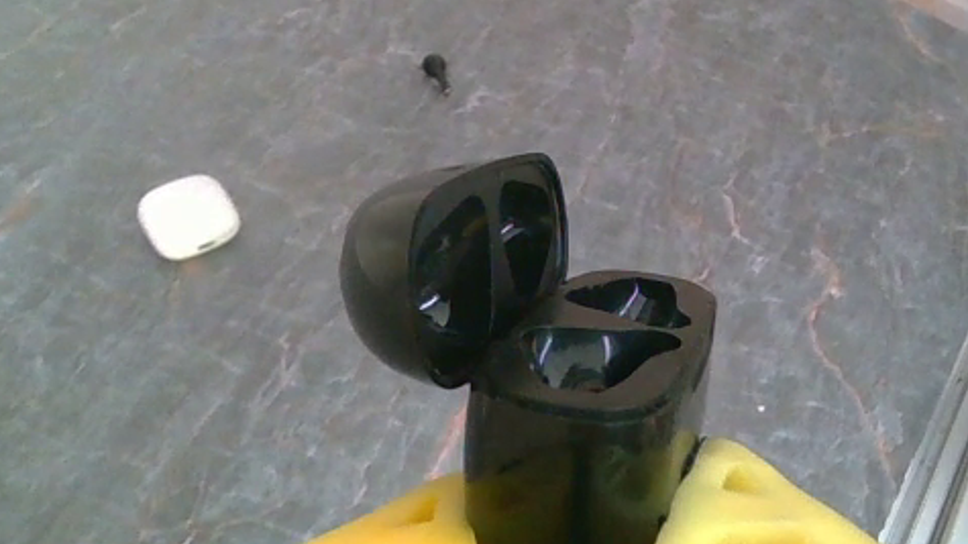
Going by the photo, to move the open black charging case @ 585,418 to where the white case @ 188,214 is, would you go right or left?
left

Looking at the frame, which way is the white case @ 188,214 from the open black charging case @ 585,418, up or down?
up

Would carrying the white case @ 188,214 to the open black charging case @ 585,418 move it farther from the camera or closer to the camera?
closer

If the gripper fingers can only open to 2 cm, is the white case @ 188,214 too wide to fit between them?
yes

